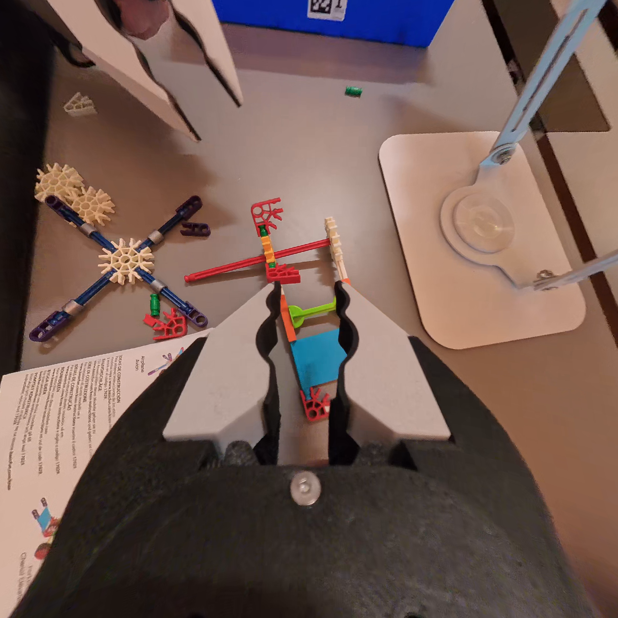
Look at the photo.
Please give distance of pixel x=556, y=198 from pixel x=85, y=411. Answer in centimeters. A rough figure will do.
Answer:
47 centimeters.
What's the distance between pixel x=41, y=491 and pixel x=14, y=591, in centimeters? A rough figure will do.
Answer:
5 centimeters.
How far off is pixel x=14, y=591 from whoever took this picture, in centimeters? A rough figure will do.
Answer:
14 centimeters.
